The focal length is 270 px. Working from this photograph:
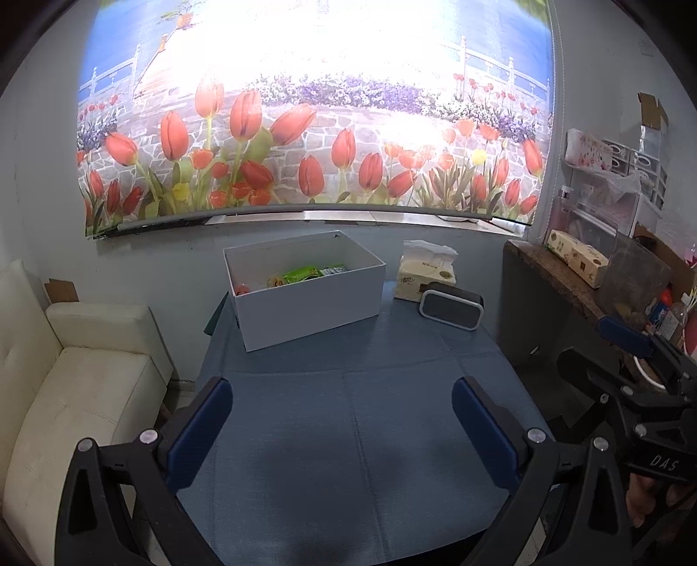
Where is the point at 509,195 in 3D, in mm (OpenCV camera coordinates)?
(512, -326, 666)

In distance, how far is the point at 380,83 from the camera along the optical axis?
470 millimetres

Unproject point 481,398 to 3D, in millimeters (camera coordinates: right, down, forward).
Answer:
(52, 37, 88)

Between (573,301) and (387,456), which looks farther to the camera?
(573,301)

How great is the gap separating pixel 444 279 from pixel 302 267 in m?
0.34

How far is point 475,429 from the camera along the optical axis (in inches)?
3.35

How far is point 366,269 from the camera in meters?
0.49

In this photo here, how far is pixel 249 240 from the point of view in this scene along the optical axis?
0.69 m

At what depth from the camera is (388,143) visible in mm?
559

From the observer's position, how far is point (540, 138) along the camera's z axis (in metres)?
0.55

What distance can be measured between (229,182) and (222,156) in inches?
2.78

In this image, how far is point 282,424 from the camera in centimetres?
34.4

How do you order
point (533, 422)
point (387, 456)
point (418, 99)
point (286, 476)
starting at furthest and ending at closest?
point (418, 99), point (533, 422), point (387, 456), point (286, 476)

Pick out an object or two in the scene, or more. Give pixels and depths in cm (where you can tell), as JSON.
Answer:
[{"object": "white sofa", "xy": [64, 391]}, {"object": "white box", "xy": [306, 301], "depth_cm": 45.7}, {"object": "desk", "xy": [348, 436], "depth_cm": 33.7}, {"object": "snacks", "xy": [306, 274]}, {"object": "black speaker", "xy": [450, 308], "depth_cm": 53.6}, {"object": "tissue pack", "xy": [425, 279], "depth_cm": 57.8}]

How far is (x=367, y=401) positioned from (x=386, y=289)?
33.5cm

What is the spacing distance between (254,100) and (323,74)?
0.17m

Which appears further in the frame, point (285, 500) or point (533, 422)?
point (533, 422)

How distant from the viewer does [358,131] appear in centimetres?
53.6
